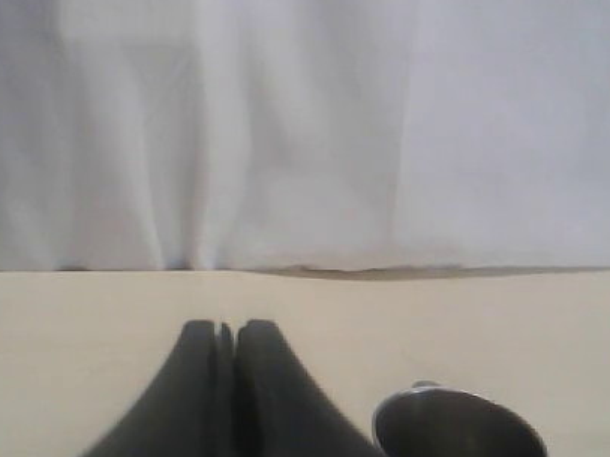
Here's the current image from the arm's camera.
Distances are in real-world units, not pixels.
The distance of the point at (522, 331) from the point at (499, 241) is about 11.9 centimetres.
The straight-line distance between the point at (293, 256) and the point at (294, 361) is 60.6 centimetres.
Measured from the camera, the closer of the point at (162, 348) and the point at (293, 256) is the point at (162, 348).
The point at (294, 361) is at a depth of 10.3 centimetres.
